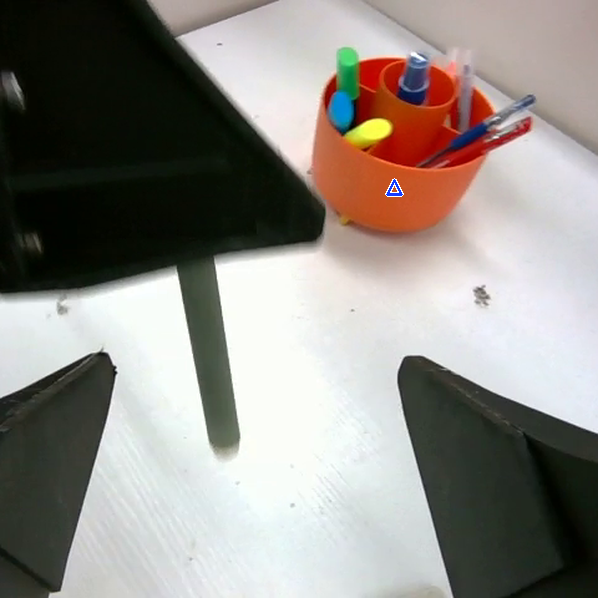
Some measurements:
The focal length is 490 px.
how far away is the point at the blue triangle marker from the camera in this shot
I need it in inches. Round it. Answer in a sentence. Looking through the camera, the point at the blue triangle marker is about 15 inches away.
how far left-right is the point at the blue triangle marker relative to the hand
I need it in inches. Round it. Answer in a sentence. Taken left-right from the claw, the point at the blue triangle marker is located 4 inches to the right.
